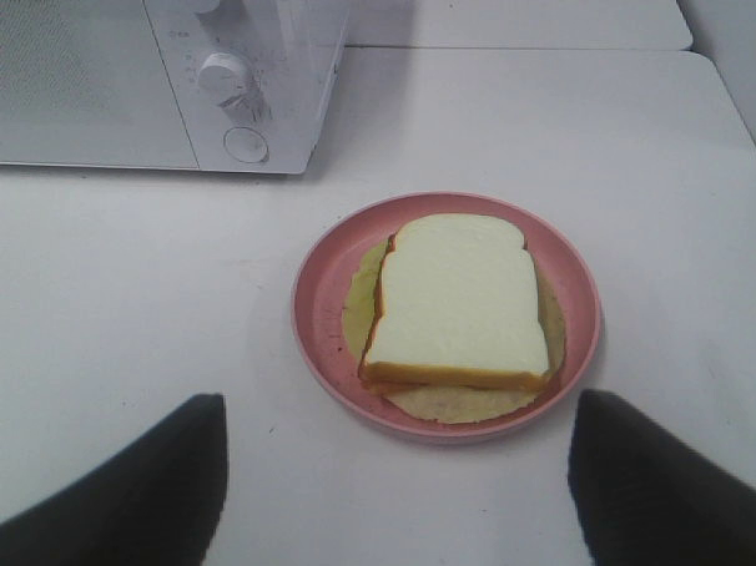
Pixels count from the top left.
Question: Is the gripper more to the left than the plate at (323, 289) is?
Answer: no

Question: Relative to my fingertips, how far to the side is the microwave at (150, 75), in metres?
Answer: 0.180 m to the left

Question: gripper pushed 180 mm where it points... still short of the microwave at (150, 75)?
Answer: yes

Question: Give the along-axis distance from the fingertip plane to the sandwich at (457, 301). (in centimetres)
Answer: approx. 26.3 cm

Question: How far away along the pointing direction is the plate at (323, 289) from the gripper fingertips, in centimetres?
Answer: approx. 32.3 cm

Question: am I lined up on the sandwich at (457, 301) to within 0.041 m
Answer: no

